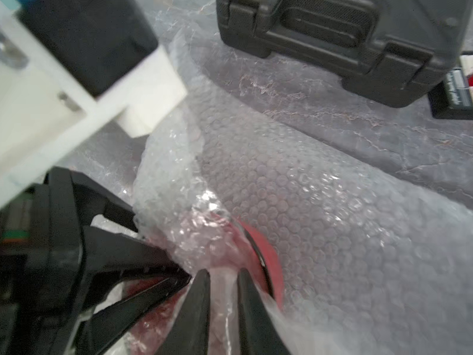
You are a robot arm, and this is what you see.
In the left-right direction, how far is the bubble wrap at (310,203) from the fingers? Right 3.4 inches.
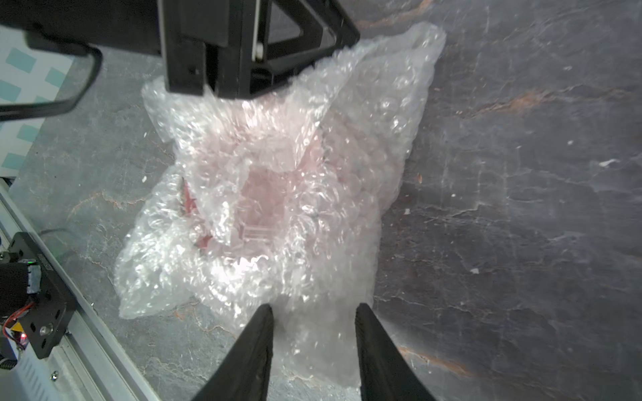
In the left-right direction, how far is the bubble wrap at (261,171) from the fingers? Left 1.0 inches.
